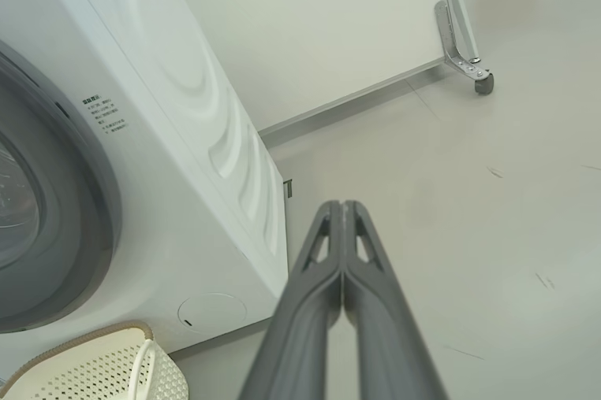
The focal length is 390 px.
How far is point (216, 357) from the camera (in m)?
0.629
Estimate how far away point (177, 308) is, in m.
0.581
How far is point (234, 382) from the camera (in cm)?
58.6
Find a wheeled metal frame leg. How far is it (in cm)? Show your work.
Location: (479, 74)
Opposite edges: (436, 17), (486, 94)
Size in pixels = √((486 − 436)² + (94 − 17)²) = 92 px
Physical size ≈ 24.1 cm
Distance = focal length × physical size / size in pixels = 390 × 24.1 / 92 = 102.2 cm
